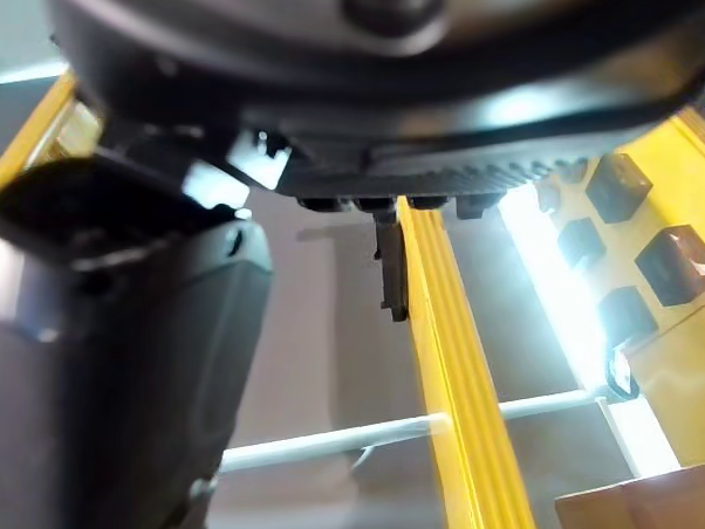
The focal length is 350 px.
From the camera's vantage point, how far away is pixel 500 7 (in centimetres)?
3.9

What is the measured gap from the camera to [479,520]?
11.19 inches

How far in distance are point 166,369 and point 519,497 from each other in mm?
344

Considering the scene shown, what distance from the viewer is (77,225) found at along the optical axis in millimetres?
46

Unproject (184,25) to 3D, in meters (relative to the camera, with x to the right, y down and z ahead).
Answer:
(-0.019, -0.027, 0.041)

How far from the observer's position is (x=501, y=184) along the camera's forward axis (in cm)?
7.5

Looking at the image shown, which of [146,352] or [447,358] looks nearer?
[146,352]

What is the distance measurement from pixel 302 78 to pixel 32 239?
1.45 inches

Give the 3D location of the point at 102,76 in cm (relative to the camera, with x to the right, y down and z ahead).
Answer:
(-3.2, -2.4, 4.7)

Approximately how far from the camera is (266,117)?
0.162ft

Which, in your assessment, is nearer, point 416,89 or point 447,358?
point 416,89

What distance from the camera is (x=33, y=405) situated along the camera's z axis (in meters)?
0.043

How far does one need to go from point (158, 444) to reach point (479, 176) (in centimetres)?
7.3

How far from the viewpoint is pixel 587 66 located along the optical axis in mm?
42

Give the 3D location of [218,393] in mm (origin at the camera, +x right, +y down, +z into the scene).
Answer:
(-26, 25, 68)

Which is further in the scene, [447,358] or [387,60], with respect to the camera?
[447,358]

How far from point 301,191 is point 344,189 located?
0.033ft

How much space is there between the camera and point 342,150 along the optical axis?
59 mm

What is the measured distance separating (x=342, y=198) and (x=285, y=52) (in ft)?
0.163

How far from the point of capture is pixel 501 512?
285 mm

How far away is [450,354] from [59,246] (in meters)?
0.359
